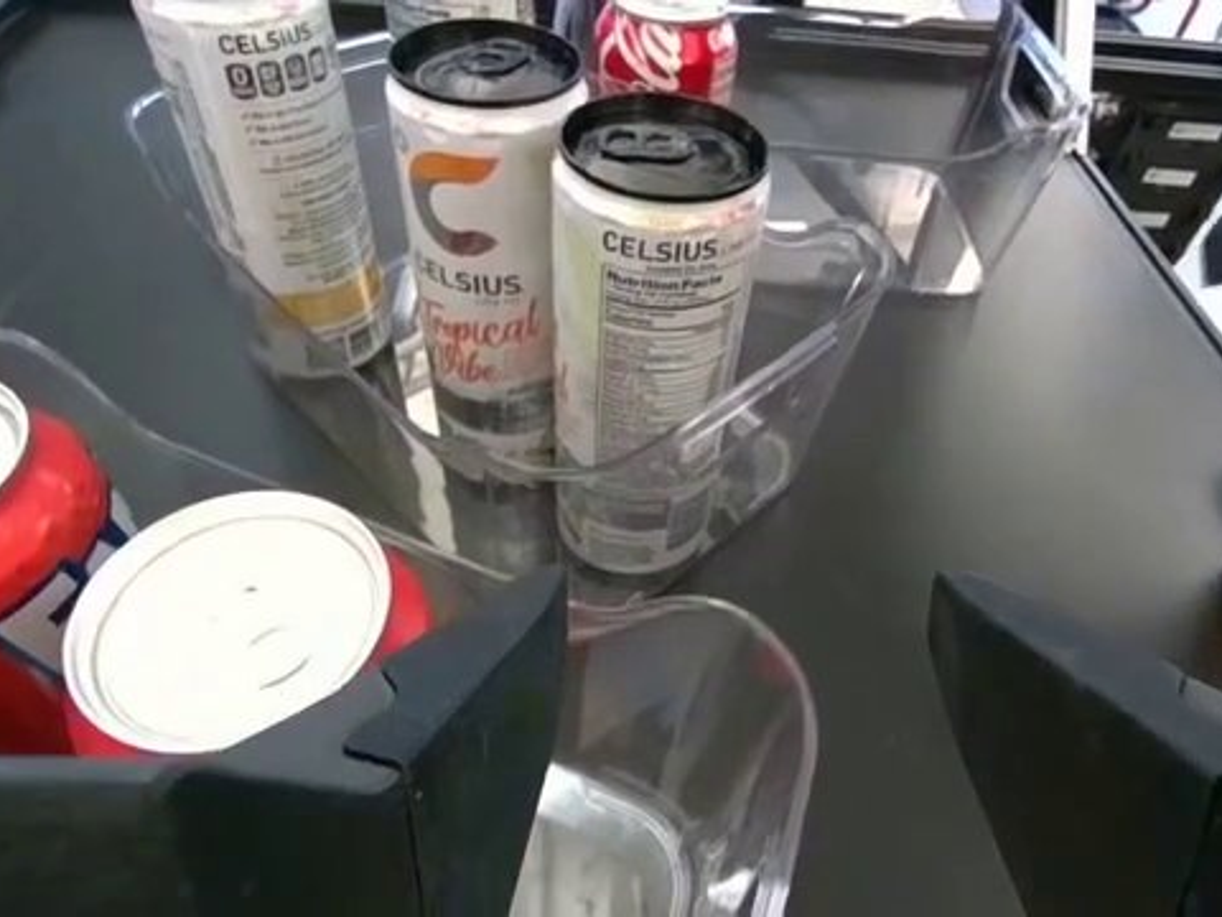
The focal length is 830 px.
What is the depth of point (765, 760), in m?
0.271
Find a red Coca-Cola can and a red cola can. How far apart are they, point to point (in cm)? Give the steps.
Red Coca-Cola can: pixel (681, 62), depth: about 36.0 cm
Red cola can: pixel (250, 599), depth: about 15.0 cm
Difference across the image: about 21.7 cm
Depth difference = 36.0 - 15.0 = 21.0 cm
Straight-line distance = sqrt(difference across the image^2 + depth difference^2) = sqrt(21.7^2 + 21.0^2) = 30.2 cm
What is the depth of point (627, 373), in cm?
23.1
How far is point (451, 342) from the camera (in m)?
0.275
